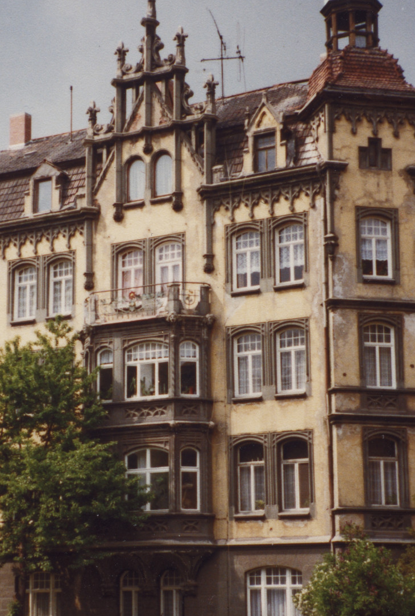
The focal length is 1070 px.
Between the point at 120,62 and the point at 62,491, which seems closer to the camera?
the point at 62,491

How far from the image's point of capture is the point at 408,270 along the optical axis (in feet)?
117

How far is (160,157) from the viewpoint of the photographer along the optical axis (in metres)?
38.8

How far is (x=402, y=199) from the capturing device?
1425 inches

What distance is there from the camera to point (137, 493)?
34.2 meters

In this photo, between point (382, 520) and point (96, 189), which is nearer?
point (382, 520)

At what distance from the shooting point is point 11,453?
34.5 meters

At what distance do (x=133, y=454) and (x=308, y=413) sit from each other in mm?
6096

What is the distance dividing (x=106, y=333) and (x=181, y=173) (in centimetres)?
633

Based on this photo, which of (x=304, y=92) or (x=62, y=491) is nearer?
(x=62, y=491)

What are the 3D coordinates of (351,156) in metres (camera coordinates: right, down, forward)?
(4.74, -4.98, 36.07)

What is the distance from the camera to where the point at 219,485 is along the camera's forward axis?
115ft

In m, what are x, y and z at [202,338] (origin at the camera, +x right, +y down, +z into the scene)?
(-0.17, 1.02, 36.01)

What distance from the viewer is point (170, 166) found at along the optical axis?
127 feet

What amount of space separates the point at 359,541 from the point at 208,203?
13.1 m

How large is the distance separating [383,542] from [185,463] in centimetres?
694

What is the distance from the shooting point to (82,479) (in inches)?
1291

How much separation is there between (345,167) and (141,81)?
858 cm

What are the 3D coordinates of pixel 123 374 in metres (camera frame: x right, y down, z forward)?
(-2.87, 2.27, 36.29)

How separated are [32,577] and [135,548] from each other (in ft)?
15.1

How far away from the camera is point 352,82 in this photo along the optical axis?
36.9m
